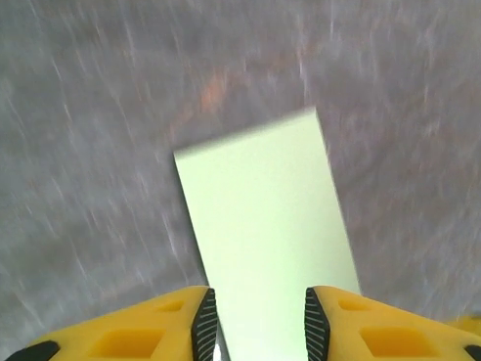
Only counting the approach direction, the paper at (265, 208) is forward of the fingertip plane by 101 mm.
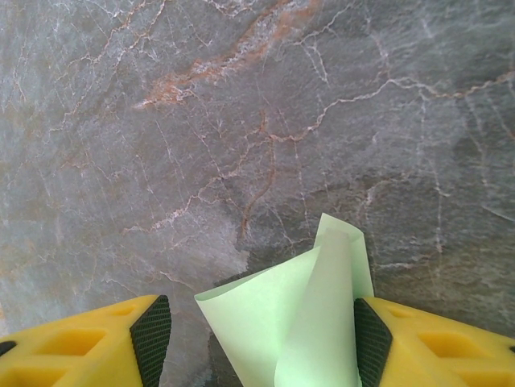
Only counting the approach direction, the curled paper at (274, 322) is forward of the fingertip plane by 12 mm.
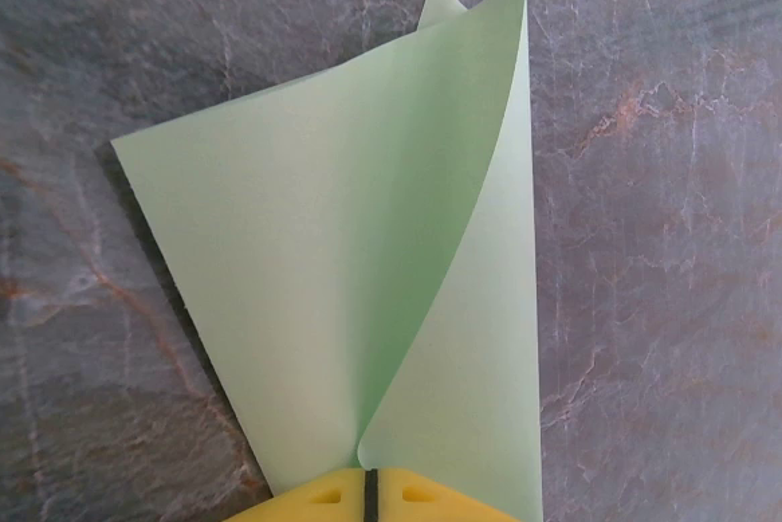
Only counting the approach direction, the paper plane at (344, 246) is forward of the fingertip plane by 13 mm.
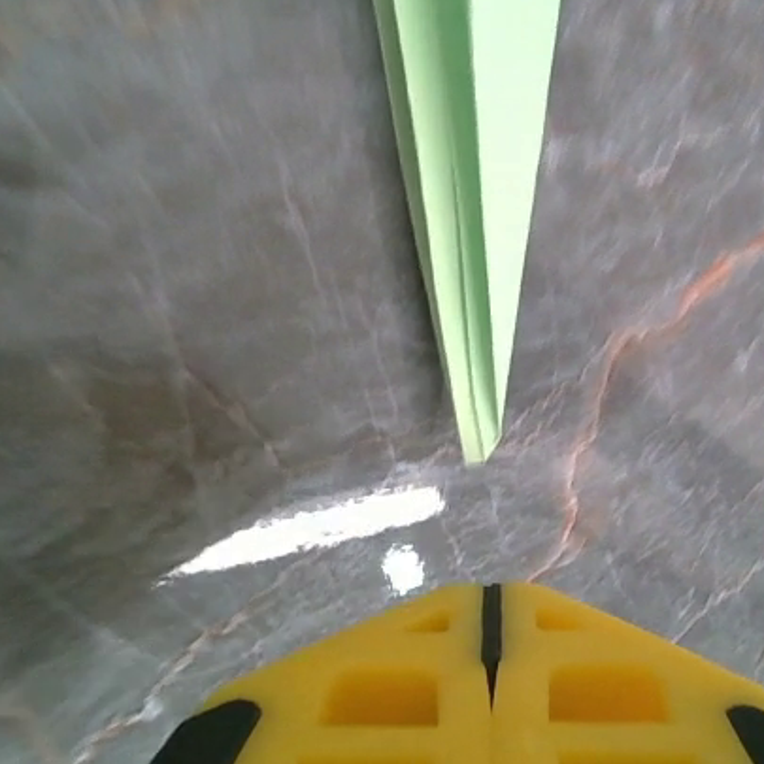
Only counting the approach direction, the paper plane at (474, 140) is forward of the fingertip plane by 50 mm.
